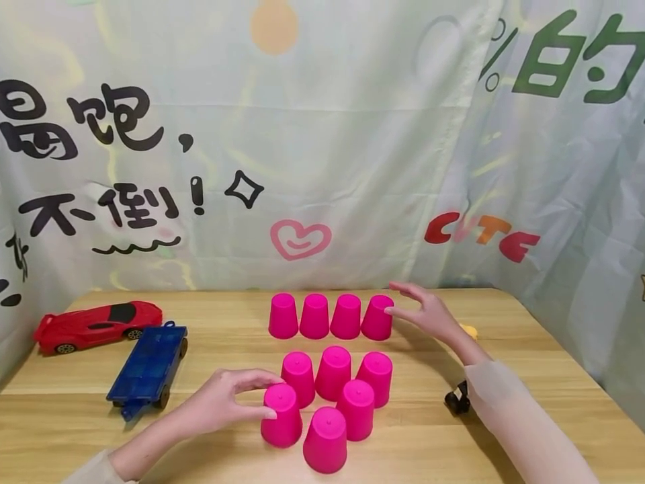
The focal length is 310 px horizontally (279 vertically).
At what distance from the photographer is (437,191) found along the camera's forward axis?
0.619 meters

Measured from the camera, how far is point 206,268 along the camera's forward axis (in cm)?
66.8

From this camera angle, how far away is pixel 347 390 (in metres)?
0.433

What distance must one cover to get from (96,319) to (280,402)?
0.404 m

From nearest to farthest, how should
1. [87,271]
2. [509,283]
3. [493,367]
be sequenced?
[493,367] < [87,271] < [509,283]

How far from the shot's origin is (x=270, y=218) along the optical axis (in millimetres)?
603

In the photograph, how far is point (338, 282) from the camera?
2.427ft

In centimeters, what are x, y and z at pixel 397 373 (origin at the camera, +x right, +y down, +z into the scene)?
(12.9, 25.2, 55.5)

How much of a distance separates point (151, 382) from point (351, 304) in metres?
0.359

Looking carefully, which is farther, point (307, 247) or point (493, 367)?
point (307, 247)

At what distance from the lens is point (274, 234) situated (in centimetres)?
62.3

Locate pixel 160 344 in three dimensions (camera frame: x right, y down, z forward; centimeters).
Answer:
(-28.1, 19.9, 52.7)

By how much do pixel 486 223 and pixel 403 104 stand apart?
354mm

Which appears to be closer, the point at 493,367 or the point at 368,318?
the point at 493,367

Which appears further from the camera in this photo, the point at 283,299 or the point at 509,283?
the point at 509,283

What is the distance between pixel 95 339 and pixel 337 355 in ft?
1.455

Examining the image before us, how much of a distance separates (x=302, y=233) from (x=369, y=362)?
0.285m

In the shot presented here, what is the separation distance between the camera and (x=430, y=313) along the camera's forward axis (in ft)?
1.736

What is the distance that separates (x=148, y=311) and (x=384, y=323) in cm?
47.3

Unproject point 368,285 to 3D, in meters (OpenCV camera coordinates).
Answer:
(0.109, 0.115, 0.765)

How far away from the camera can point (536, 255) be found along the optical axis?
0.672 m

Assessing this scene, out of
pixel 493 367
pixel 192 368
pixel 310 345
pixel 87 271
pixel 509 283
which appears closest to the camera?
pixel 493 367

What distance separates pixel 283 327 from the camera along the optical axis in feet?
1.976
